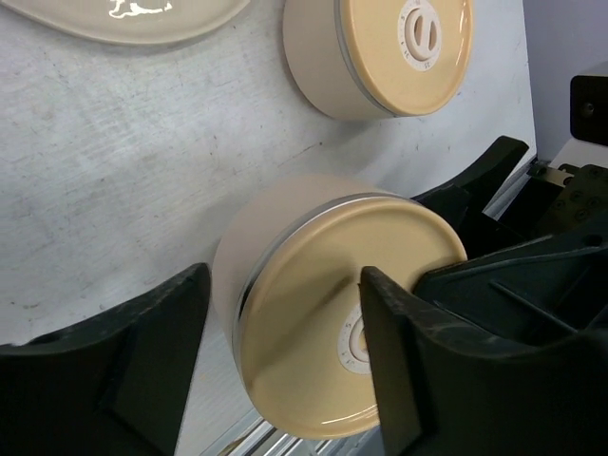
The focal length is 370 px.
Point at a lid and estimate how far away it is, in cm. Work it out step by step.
Position in the image: (305, 363)
Endpoints: (277, 427), (398, 197)
Span in pixels = √((398 − 277)² + (427 − 197)²) = 260 px
True span ≈ 10.8 cm
Distance = focal length × true span / span in pixels = 370 × 10.8 / 260 = 15.4 cm
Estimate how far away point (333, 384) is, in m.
0.168
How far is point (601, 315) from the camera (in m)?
0.167
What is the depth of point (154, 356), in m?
0.096
